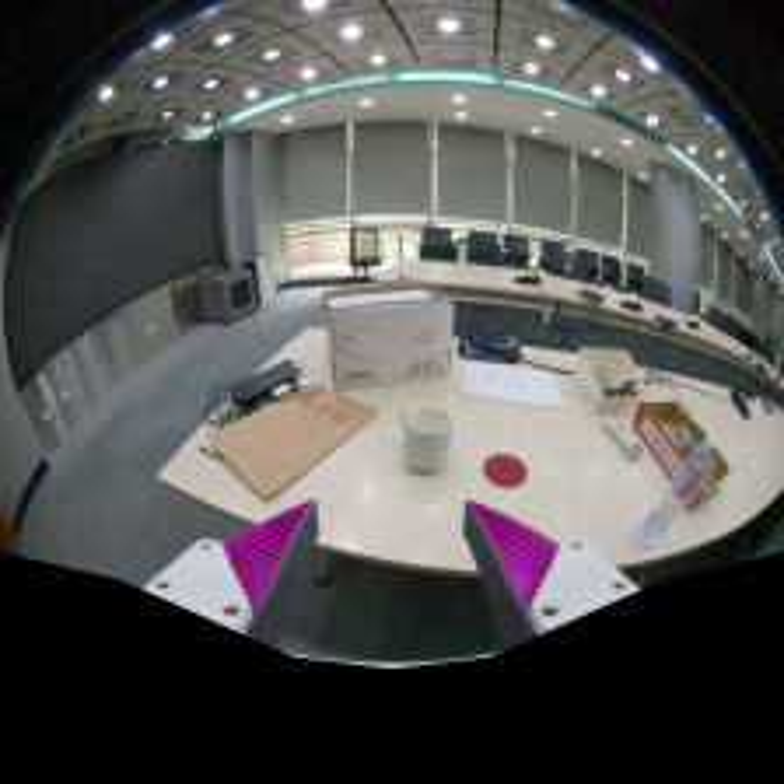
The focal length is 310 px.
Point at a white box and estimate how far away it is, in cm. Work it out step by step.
Location: (390, 337)
Edge pixels: (331, 341), (453, 328)
Apparent size = sqrt((453 - 331)^2 + (341 - 328)^2) = 123 px
True size: about 31.3 cm
Depth = focal length * true size / apparent size = 310 * 31.3 / 123 = 78.9 cm
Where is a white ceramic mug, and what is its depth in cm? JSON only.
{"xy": [428, 439], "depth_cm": 51.4}
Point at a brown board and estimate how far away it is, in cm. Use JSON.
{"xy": [288, 439], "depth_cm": 63.5}
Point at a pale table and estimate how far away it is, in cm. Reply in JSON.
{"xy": [351, 491], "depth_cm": 52.7}
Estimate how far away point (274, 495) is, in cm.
50.7
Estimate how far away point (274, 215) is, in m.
4.17
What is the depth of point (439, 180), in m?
4.26
